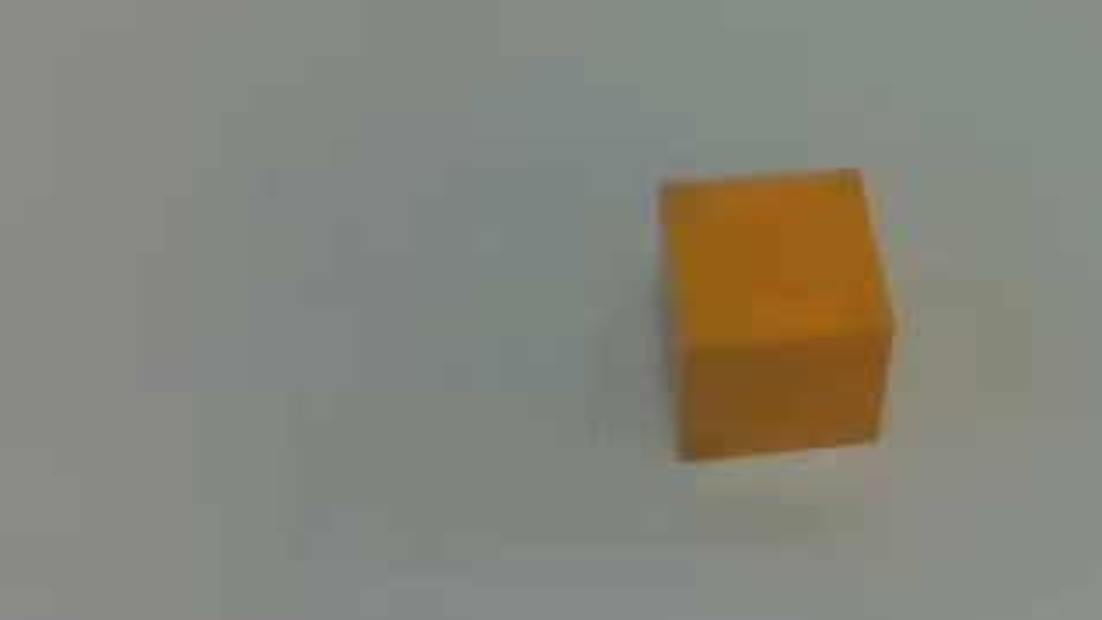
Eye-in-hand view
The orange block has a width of 4 cm.
